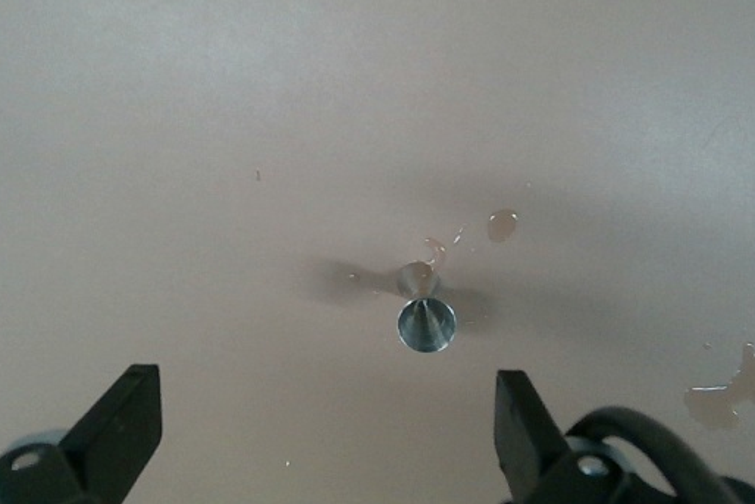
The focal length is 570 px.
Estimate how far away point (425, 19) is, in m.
0.545
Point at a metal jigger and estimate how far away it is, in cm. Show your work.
Pixel: (426, 319)
Endpoints: (403, 307), (449, 306)
Size in pixels = √((449 - 403)² + (307 - 306)²) = 46 px
Physical size ≈ 3.8 cm
Distance from the camera = focal length · physical size / size in pixels = 570 · 3.8 / 46 = 47.1 cm
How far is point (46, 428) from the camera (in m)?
0.611
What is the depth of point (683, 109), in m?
0.549
